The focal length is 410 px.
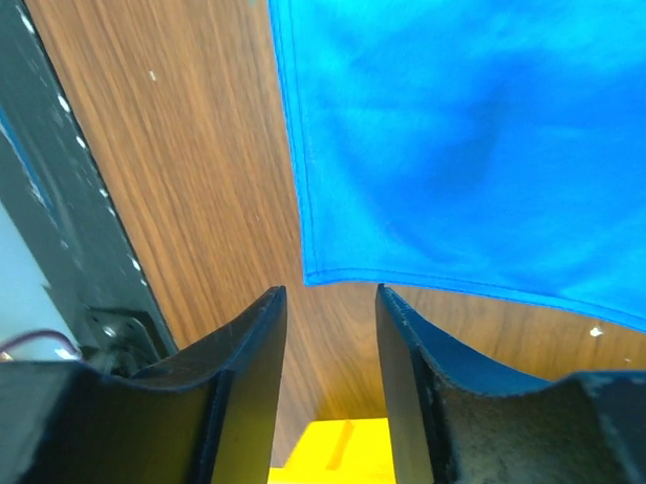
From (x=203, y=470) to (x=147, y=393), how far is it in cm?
2.9

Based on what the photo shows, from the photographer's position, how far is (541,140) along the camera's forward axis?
0.16 meters

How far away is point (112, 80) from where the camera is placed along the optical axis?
0.745 feet

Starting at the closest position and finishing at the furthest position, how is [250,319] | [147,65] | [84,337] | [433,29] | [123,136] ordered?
[250,319], [433,29], [147,65], [123,136], [84,337]

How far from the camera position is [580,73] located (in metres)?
0.14

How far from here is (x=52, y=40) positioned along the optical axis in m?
0.23

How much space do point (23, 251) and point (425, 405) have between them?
0.39 meters

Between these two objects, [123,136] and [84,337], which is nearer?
[123,136]

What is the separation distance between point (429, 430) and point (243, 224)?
19.4 cm

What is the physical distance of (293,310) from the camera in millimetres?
266

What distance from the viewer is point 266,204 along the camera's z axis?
0.754 feet

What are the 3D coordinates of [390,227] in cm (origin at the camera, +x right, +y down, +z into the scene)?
(3.3, -0.7, 20.1)

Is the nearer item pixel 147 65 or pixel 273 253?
pixel 147 65

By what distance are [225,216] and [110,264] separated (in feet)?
0.42

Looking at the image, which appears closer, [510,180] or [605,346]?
[510,180]

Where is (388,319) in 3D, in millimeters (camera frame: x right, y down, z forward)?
(18, 21, 112)

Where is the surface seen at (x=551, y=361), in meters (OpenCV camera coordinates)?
(0.118, 0.062, 0.208)

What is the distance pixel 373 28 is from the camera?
6.26 inches

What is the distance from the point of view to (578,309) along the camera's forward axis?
18.1cm

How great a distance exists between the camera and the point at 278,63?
7.09 inches

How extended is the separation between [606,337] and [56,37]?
1.059 ft

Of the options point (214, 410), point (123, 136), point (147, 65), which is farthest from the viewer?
point (123, 136)

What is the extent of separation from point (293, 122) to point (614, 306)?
16.4 centimetres
